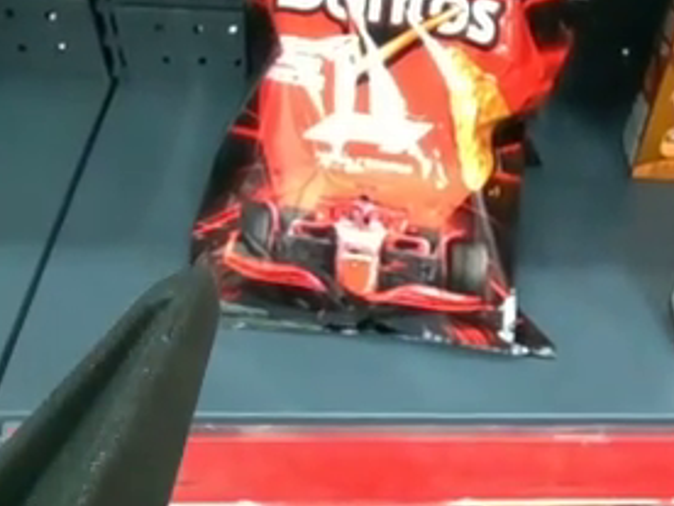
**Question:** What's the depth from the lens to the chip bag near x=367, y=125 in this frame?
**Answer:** approx. 36.3 cm

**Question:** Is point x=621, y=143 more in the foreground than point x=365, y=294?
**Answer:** no

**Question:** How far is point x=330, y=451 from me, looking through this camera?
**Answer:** approx. 38.1 cm

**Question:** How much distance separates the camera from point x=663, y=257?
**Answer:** approx. 45.3 cm

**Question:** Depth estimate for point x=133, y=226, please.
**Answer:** approx. 48.8 cm

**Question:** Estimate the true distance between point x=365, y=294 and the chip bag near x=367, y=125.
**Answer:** approx. 7.8 cm

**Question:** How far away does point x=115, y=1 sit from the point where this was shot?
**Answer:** approx. 55.4 cm

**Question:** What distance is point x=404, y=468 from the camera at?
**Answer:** approx. 38.0 cm

